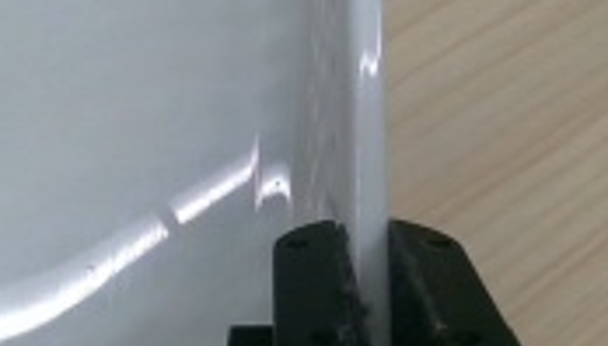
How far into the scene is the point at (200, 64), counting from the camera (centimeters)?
21.1
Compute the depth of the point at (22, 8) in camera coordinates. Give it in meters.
0.215
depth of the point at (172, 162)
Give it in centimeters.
19.7
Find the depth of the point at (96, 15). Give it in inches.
8.5
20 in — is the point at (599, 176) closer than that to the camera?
yes
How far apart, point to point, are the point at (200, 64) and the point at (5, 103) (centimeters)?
5.3
